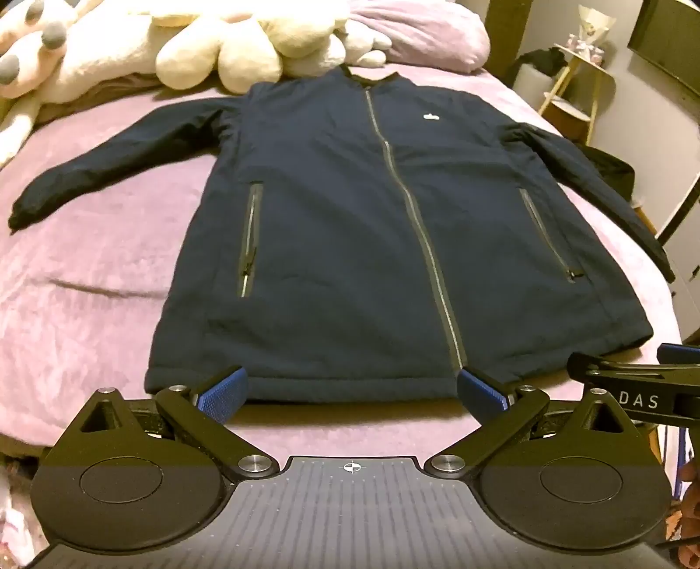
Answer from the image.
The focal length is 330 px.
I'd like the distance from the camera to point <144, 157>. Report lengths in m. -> Roughly 0.422 m from the viewpoint.
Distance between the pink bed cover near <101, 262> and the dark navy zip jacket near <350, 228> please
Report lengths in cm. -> It's about 30.5 cm.
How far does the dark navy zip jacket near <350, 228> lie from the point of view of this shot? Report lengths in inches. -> Roughly 14.0 in.
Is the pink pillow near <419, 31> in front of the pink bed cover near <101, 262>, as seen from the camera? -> No
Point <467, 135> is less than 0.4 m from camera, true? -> No
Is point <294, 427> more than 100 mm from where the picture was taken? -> Yes
